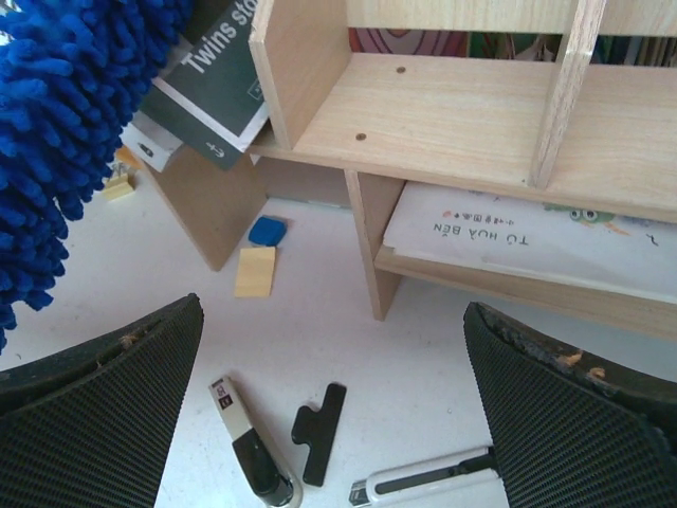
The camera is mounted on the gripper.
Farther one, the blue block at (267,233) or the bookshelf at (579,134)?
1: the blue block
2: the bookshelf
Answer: 1
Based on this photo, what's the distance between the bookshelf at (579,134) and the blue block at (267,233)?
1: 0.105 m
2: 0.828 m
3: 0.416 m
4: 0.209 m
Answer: 3
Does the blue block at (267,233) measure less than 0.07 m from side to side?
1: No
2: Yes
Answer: 2
